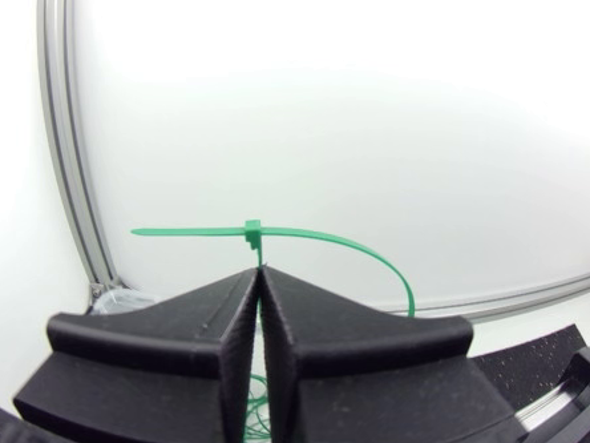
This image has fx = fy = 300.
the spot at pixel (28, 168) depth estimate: 27.7 centimeters
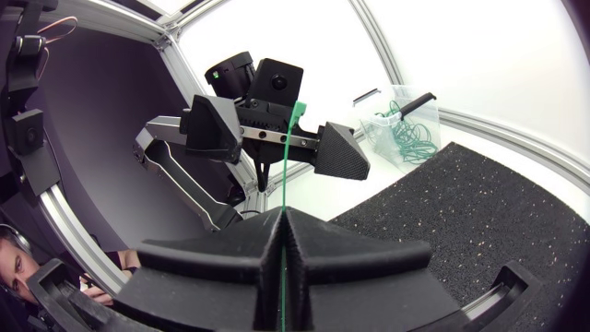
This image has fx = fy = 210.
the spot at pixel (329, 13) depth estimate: 67.4 centimeters
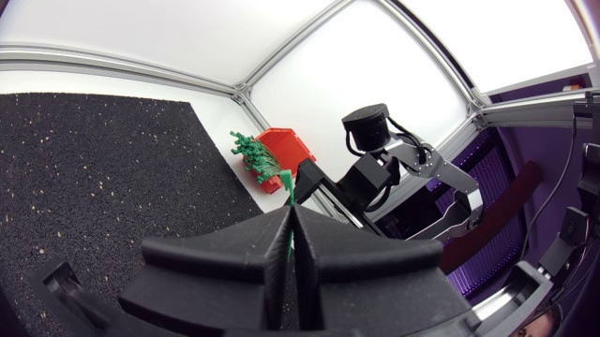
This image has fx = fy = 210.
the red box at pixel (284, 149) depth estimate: 72.8 centimeters
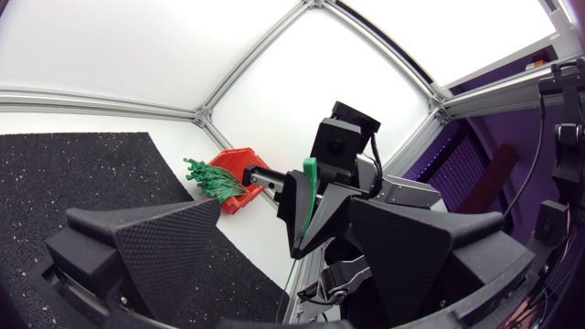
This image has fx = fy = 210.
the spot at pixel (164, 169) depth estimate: 46.6 centimeters
